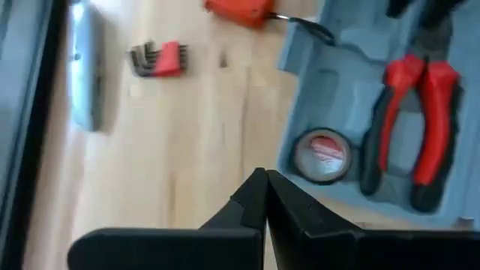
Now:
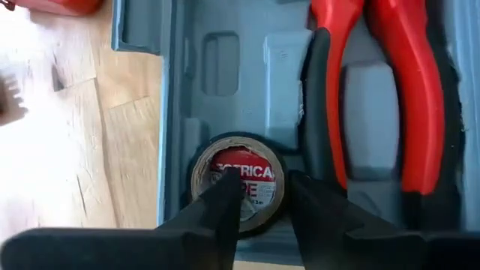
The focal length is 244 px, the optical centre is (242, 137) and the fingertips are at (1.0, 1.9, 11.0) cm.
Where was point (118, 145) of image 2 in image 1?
[253, 110]
